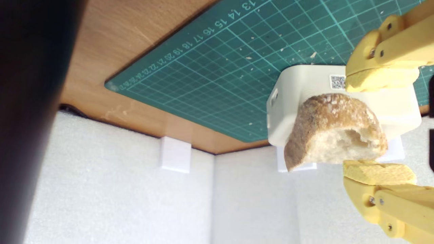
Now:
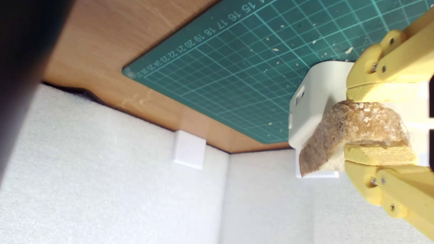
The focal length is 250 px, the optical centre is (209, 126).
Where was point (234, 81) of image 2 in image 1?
[213, 88]
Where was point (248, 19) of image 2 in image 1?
[221, 33]
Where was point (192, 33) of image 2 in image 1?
[170, 47]
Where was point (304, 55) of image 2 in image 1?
[275, 61]
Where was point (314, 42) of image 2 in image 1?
[281, 49]
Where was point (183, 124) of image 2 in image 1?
[168, 131]
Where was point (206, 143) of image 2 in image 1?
[192, 147]
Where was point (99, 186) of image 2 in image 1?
[89, 199]
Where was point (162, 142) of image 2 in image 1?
[148, 150]
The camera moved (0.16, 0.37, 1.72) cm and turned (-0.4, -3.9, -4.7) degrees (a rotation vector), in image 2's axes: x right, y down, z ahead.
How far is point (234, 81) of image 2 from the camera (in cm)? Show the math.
Same point in image 1: (213, 88)
Lens distortion: small
Without the rotation = (213, 88) rotated by (0.4, 3.9, 4.7) degrees = (233, 87)
Parallax in y = 87 − 81 = 6 px, too small to triangulate
Estimated depth ≈ 28.6 cm
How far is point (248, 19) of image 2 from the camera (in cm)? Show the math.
Same point in image 1: (221, 33)
Lens distortion: small
Without the rotation = (221, 33) rotated by (0.4, 3.9, 4.7) degrees = (246, 32)
Parallax in y = 32 − 19 = 13 px
Pixels from centre = 32 − 126 = -94 px
Depth = (focal length × move down − pixels from centre × move ahead) / parallax = (250 × 0.37 − (-94) × 1.72) / 13 = (92.5 − (-161.68)) / 13 = 254.18 / 13 = 19.6 cm
